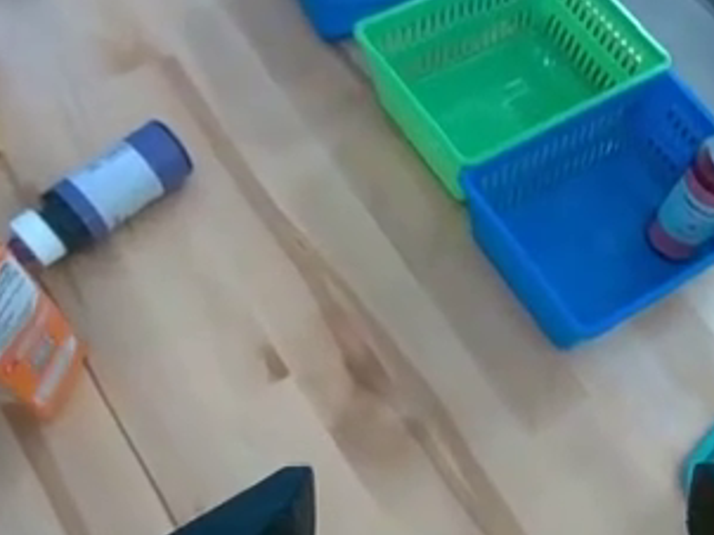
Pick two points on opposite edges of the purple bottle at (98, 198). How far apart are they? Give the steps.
Real size ~ 3.2 cm
Opposite edges: (81, 171), (117, 226)
Size in pixels = sqrt((117 - 81)**2 + (226 - 171)**2) = 66 px
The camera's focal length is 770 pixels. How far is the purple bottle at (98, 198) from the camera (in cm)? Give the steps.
Distance from the camera = focal length * real size / size in pixels = 770 * 3.2 / 66 = 37.3 cm
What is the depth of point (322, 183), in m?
0.45
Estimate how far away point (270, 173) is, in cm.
44.9
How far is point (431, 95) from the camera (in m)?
0.48
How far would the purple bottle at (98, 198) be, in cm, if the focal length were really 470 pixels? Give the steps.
Distance from the camera = focal length * real size / size in pixels = 470 * 3.2 / 66 = 22.8 cm
